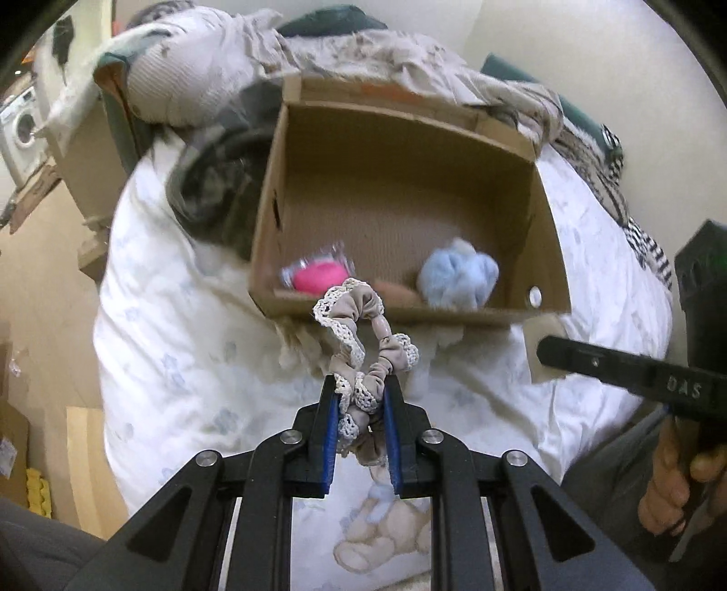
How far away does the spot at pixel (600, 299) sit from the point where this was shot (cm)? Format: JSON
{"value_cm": 36.7}
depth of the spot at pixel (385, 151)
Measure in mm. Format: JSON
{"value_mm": 267}
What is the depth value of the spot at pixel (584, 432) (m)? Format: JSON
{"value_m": 0.247}
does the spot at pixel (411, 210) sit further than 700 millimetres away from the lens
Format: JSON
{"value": false}
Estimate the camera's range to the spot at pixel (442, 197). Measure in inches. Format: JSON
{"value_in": 13.1}
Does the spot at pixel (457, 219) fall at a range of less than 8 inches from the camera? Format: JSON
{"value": false}
